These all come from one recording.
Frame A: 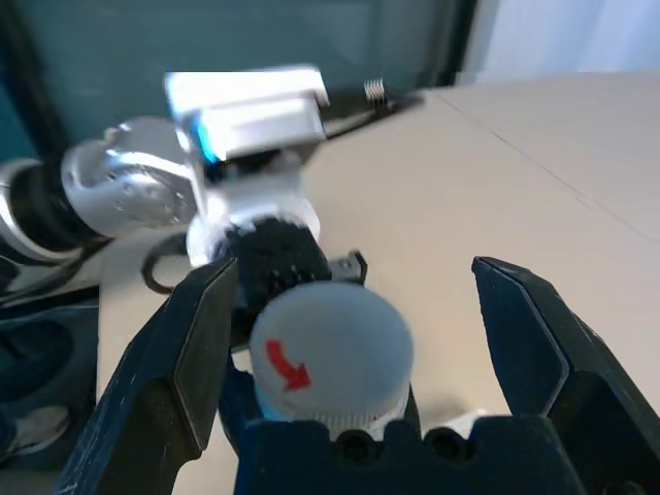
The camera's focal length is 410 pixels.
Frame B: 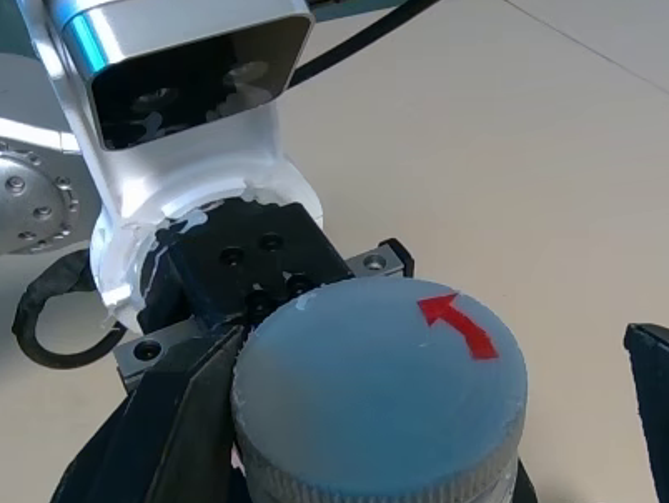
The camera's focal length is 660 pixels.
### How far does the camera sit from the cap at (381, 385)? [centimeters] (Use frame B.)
About 11.0 centimetres.

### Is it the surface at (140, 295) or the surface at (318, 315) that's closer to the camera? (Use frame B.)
The surface at (318, 315).

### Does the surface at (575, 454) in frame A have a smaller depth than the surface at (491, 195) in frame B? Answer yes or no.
Yes.

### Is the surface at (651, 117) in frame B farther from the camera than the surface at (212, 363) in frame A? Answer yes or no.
Yes.

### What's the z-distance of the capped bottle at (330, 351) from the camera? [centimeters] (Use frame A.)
About 12.3 centimetres.

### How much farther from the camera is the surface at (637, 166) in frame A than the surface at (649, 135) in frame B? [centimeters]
9.7 centimetres.

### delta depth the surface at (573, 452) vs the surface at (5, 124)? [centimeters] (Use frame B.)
About 11.0 centimetres.

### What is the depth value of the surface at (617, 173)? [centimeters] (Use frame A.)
About 62.1 centimetres.

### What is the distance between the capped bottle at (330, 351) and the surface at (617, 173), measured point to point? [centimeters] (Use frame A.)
About 68.6 centimetres.

